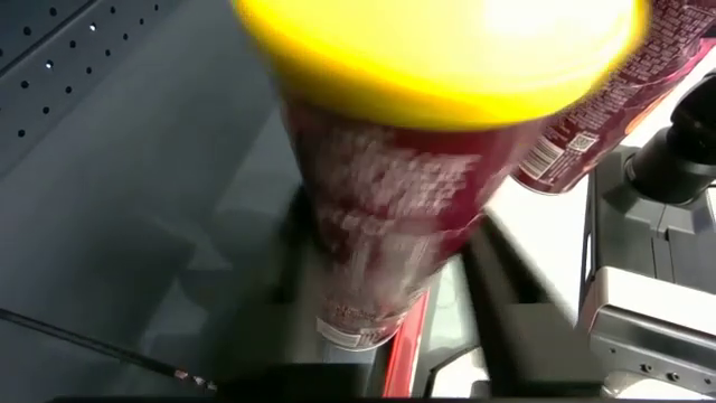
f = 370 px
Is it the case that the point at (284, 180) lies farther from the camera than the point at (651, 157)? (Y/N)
N
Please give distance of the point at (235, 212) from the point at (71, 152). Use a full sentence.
In the real scene, the point at (235, 212) and the point at (71, 152) are separated by 139 mm, point to point.
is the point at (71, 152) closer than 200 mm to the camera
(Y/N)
N
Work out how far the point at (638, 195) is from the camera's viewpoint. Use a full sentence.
The point at (638, 195) lies at roughly 482 mm from the camera.
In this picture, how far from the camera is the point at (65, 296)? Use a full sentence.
The distance from the camera to the point at (65, 296) is 227 mm.
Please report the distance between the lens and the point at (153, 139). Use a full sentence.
The estimated depth of the point at (153, 139) from the camera is 294 mm.
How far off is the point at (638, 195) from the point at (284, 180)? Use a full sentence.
In the real scene, the point at (284, 180) and the point at (638, 195) are separated by 469 mm, point to point.
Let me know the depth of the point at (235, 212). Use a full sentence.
The z-distance from the camera to the point at (235, 212) is 265 mm.
